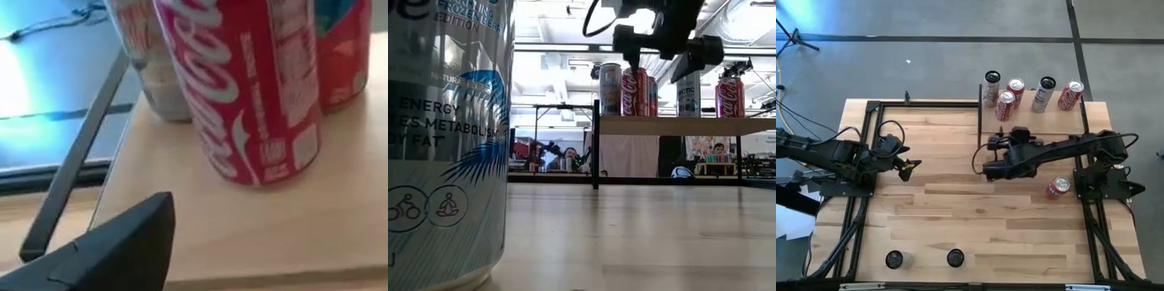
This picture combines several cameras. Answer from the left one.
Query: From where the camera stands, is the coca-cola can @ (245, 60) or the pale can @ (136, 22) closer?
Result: the coca-cola can
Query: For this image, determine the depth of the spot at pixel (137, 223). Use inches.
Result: about 3.4 inches
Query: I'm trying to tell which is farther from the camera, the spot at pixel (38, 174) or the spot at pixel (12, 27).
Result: the spot at pixel (12, 27)
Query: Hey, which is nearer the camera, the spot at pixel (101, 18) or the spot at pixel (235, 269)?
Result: the spot at pixel (235, 269)
